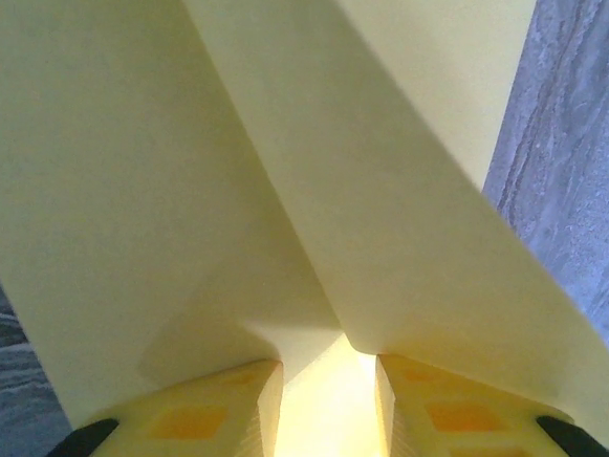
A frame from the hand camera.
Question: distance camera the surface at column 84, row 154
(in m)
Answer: That's 0.051 m.

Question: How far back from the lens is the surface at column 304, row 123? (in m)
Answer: I'd say 0.066 m.

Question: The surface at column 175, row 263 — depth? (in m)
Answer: Roughly 0.065 m from the viewpoint.

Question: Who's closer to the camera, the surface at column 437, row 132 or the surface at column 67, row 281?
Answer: The surface at column 67, row 281 is in front.

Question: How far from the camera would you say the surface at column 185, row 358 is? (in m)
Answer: Close to 0.075 m.

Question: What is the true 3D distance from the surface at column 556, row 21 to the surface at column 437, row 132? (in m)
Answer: 0.041 m

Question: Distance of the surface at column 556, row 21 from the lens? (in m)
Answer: Looks like 0.092 m.

